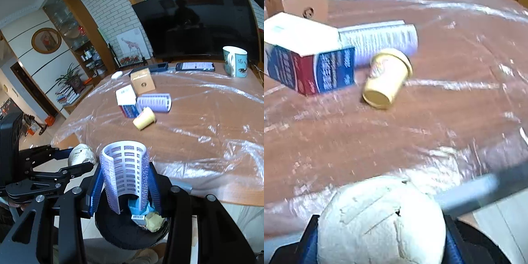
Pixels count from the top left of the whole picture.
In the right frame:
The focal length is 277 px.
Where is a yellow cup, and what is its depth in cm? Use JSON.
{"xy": [386, 78], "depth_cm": 21.1}
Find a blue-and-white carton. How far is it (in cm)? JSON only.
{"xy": [302, 57], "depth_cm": 19.8}
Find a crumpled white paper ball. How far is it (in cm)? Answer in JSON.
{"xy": [380, 240], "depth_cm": 9.7}
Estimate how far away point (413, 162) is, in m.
0.199
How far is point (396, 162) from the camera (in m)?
0.199
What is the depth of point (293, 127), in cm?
21.3
